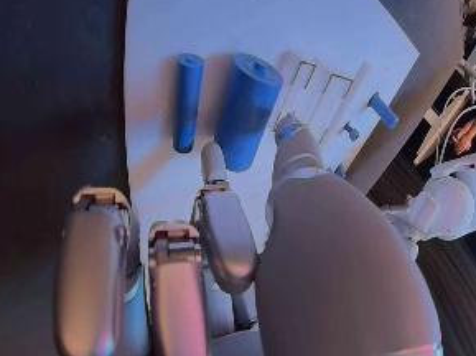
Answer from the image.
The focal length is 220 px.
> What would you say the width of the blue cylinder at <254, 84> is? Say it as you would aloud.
three centimetres
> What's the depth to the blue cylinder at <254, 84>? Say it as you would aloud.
twelve centimetres
